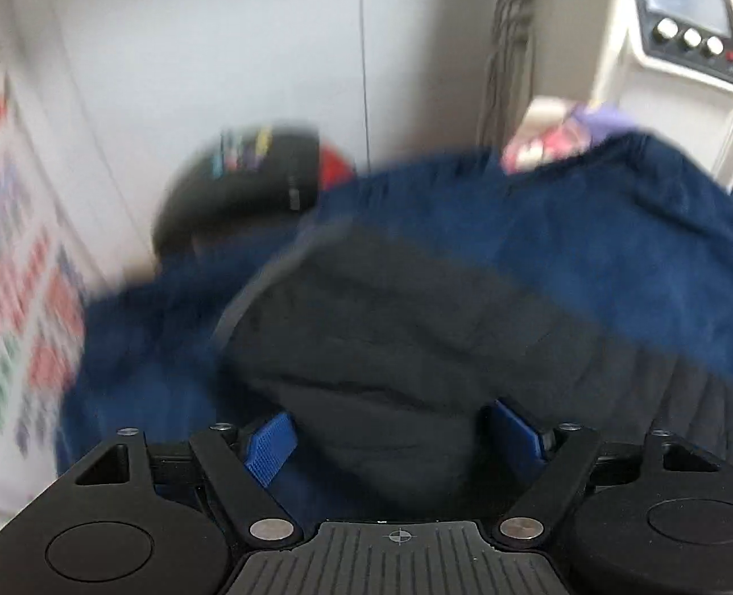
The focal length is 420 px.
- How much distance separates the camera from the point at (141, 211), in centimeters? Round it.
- 94 centimeters
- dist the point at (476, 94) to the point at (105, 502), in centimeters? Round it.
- 101 centimeters
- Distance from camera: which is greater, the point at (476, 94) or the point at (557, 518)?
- the point at (476, 94)
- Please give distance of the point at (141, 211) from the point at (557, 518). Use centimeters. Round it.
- 110 centimeters
